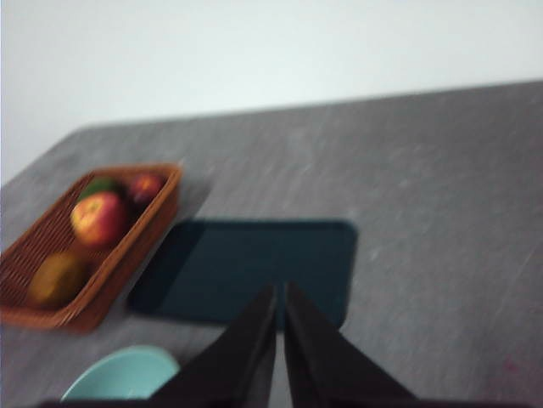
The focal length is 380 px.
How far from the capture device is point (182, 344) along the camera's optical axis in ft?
1.348

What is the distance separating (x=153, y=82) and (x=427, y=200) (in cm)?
64.7

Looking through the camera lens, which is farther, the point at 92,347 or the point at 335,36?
the point at 335,36

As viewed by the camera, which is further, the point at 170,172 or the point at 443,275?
the point at 170,172

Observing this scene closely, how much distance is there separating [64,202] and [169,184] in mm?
184

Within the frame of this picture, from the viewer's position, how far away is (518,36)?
1.984 ft

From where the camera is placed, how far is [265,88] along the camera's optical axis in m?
0.785

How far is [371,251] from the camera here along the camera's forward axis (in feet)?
1.464

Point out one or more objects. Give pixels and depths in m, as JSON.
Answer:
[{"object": "yellowish fruit", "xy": [56, 279], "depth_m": 0.465}]

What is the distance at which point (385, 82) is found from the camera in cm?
71.0

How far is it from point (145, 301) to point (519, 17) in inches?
26.79

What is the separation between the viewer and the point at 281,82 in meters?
0.767

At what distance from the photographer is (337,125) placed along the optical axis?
2.252ft

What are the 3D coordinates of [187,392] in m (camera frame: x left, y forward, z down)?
(0.016, 0.068, 0.033)

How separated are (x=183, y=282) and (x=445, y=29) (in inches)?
22.33

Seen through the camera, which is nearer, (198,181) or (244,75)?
(198,181)

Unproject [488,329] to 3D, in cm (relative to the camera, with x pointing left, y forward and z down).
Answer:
(-18.8, 34.4, 11.3)

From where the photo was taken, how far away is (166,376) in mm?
352
